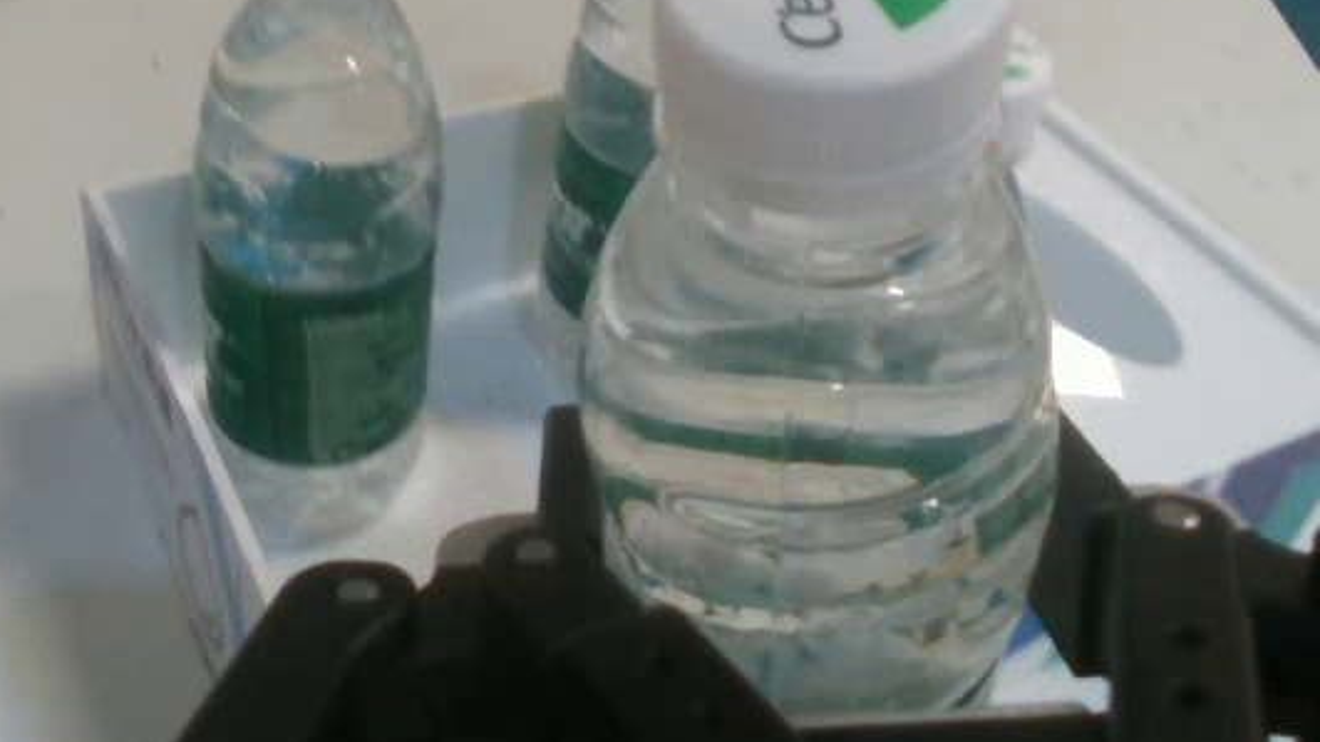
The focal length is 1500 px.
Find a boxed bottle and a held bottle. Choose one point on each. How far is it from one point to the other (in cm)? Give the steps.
Boxed bottle: pixel (313, 222), depth: about 34.5 cm
Held bottle: pixel (825, 346), depth: about 14.4 cm
Gap across the image: about 7.9 cm
Depth gap = 34.5 - 14.4 = 20.1 cm
Straight-line distance = sqrt(gap across the image^2 + depth gap^2) = sqrt(7.9^2 + 20.1^2) = 21.6 cm
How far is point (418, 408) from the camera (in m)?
0.409
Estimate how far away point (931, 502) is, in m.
0.149
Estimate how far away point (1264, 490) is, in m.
0.397
